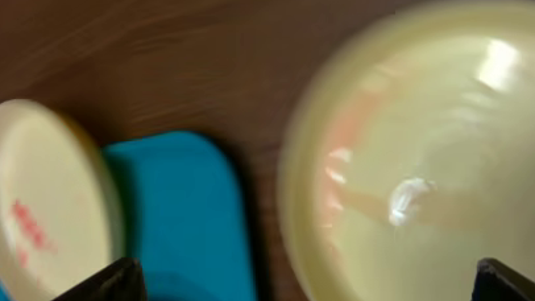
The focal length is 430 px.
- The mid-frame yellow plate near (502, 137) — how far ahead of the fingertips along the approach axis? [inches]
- Along the tool axis, the mid-frame yellow plate near (502, 137) sits beyond the tool tip by 3.9 inches.
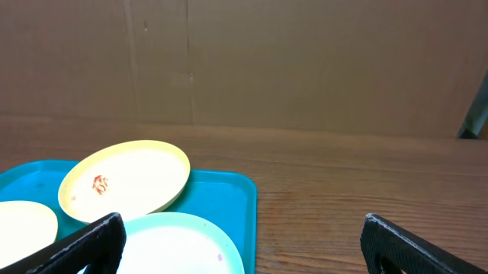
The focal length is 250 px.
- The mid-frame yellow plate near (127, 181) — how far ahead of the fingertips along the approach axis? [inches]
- Along the tool axis, the mid-frame yellow plate near (127, 181) sits beyond the tool tip by 10.2 inches.
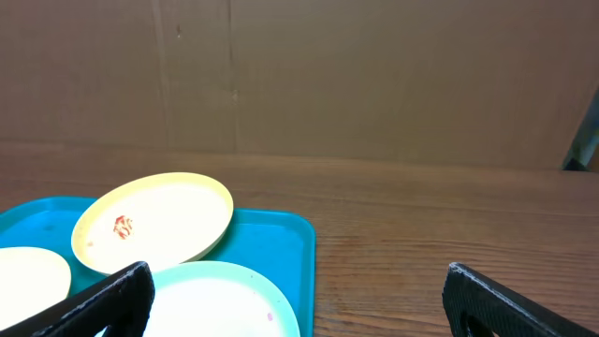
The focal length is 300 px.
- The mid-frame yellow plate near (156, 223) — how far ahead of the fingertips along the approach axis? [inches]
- Along the tool axis, the mid-frame yellow plate near (156, 223) sits beyond the tool tip by 10.2 inches.
